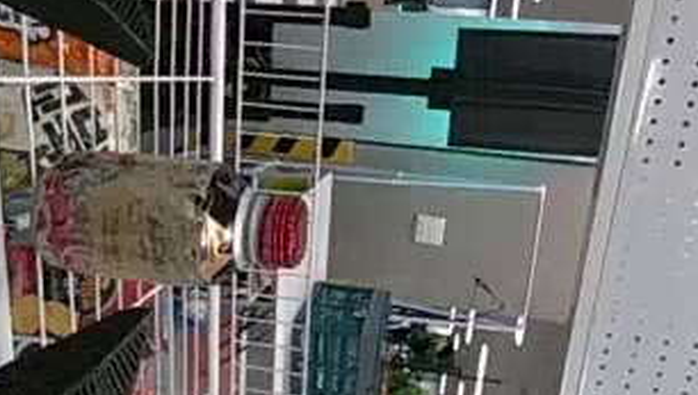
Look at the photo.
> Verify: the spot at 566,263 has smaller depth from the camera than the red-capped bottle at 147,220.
No
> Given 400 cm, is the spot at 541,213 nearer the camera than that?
Yes
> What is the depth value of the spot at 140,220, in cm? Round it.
25 cm
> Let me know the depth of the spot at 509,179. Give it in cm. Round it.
207 cm
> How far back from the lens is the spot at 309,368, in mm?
1398 mm
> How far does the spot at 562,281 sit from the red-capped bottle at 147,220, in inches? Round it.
84 in
